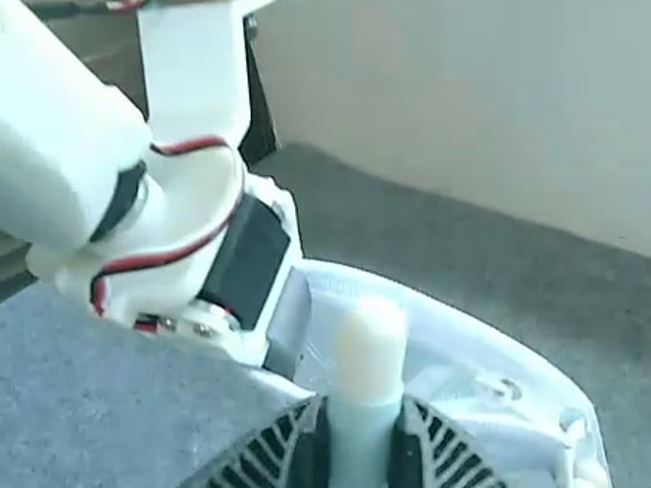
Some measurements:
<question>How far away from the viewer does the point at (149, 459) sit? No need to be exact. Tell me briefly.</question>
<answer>Somewhere near 0.44m.</answer>
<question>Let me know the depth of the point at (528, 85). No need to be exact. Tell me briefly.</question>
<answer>0.50m from the camera.</answer>
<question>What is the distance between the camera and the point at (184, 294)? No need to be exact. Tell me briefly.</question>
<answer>Close to 0.17m.</answer>
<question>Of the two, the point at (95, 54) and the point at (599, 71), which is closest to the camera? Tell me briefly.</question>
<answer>The point at (599, 71) is closer to the camera.</answer>
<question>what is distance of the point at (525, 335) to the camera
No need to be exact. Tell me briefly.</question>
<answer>Roughly 0.45m.</answer>
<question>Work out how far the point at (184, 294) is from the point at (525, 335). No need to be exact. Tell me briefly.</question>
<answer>Close to 0.33m.</answer>
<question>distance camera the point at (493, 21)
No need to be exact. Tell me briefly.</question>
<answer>Somewhere near 0.50m.</answer>
